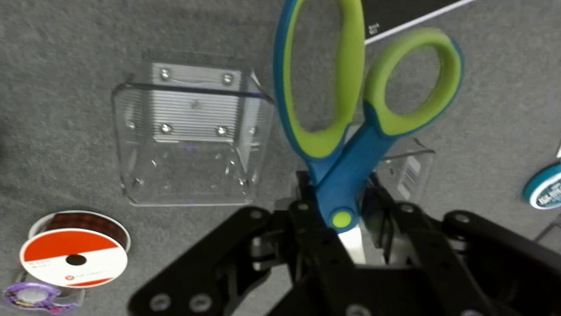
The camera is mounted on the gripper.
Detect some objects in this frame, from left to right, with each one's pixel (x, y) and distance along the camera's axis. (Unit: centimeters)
1. red plaid ribbon spool: [75, 249], 33.6 cm
2. clear plastic bin: [191, 134], 30.6 cm
3. clear plastic bin: [404, 171], 33.2 cm

